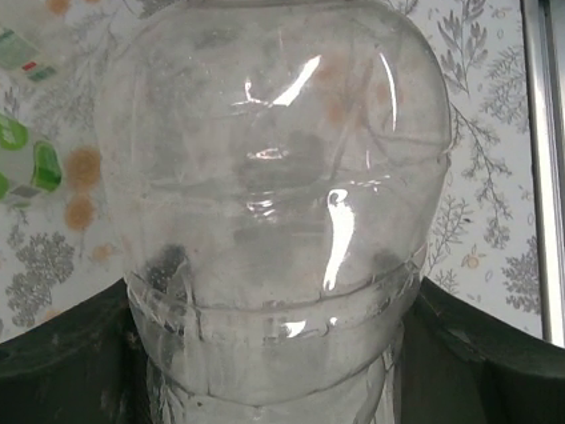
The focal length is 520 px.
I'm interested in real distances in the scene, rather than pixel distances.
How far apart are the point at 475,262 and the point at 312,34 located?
13.48 inches

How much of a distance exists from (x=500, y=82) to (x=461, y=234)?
0.122 metres

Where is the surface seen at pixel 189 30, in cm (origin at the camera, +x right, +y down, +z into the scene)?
(-1.3, -2.6, 7.4)

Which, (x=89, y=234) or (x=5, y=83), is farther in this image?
(x=5, y=83)

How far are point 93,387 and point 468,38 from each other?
41.0cm

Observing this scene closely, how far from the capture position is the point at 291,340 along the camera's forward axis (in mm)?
77

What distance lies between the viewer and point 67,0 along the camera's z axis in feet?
1.643

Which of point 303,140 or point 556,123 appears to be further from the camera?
point 556,123

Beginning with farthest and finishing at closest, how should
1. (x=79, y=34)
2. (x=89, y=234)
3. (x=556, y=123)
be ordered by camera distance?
(x=79, y=34) → (x=89, y=234) → (x=556, y=123)

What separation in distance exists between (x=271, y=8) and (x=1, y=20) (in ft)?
1.342

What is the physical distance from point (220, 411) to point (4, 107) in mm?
504

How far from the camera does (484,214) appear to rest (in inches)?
15.17

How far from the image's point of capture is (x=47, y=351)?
0.077m

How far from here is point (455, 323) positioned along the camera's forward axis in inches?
3.58

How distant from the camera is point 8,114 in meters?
0.492

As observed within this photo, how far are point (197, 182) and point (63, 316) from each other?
4.4 centimetres

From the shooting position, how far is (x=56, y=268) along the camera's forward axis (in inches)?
17.81

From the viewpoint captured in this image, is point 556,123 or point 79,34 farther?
point 79,34

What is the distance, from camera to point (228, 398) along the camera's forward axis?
0.081m

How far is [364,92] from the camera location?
0.075m

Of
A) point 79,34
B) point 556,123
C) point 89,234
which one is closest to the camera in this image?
point 556,123

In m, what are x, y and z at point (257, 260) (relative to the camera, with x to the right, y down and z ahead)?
(-0.003, 0.007, 0.073)

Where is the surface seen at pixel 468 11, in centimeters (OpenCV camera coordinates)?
(14.9, -16.1, 41.4)
